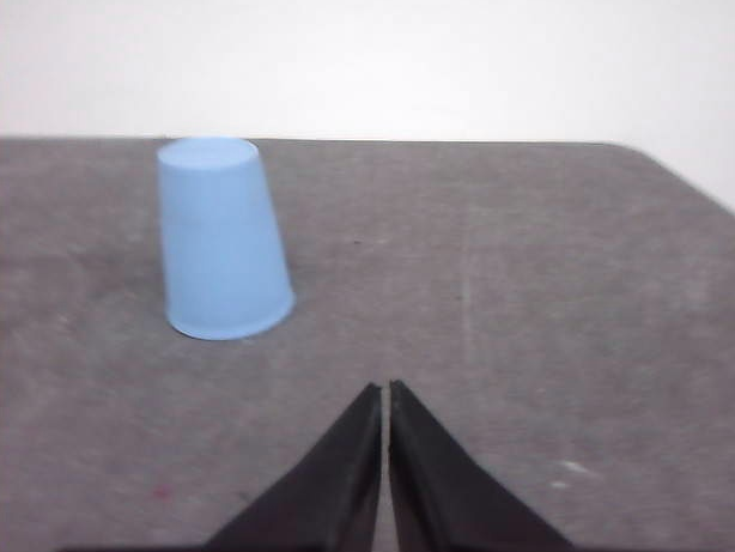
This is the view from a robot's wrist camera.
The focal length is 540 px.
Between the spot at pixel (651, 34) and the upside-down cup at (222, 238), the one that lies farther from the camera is the spot at pixel (651, 34).
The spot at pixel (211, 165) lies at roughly 30.7 centimeters from the camera.
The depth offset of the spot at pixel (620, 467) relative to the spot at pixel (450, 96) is -41.6 centimeters.
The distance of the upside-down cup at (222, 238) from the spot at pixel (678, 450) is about 27.0 centimeters.
